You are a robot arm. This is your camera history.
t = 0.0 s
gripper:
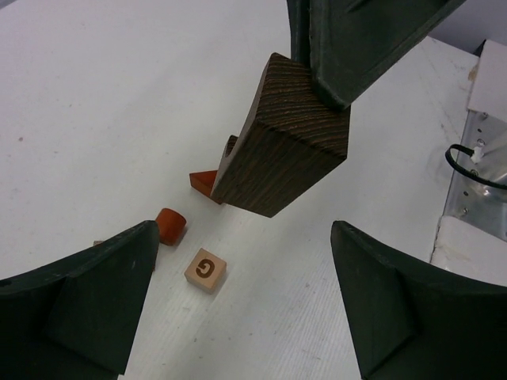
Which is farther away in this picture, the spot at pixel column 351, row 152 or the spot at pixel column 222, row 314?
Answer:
the spot at pixel column 351, row 152
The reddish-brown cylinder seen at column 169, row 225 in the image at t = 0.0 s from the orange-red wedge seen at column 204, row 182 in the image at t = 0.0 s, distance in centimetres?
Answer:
5.8 cm
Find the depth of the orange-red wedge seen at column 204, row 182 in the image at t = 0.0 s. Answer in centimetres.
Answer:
33.4 cm
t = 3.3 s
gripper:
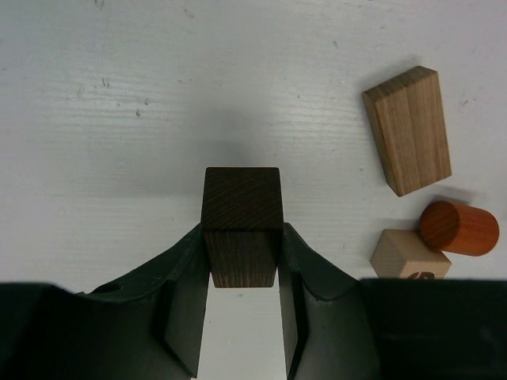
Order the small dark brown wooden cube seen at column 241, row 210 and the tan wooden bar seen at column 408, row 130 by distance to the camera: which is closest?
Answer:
the small dark brown wooden cube
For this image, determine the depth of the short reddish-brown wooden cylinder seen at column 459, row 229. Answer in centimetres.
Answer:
16.7 cm
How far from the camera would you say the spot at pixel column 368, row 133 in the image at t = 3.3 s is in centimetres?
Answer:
16.1 cm
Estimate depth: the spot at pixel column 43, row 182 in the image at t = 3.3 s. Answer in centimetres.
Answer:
15.6 cm
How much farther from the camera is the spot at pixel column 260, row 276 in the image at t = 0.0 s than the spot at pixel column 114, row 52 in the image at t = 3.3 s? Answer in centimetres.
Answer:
19.3 cm
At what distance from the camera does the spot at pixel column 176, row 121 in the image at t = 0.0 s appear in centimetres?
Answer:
42.1 cm
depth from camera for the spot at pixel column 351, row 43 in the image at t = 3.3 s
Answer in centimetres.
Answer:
13.7 cm
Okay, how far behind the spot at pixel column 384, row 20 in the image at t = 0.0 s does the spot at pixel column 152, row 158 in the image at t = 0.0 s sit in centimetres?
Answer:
26.5 cm
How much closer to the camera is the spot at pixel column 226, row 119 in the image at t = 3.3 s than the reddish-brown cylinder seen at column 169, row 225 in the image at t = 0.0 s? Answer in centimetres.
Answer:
16.9 cm
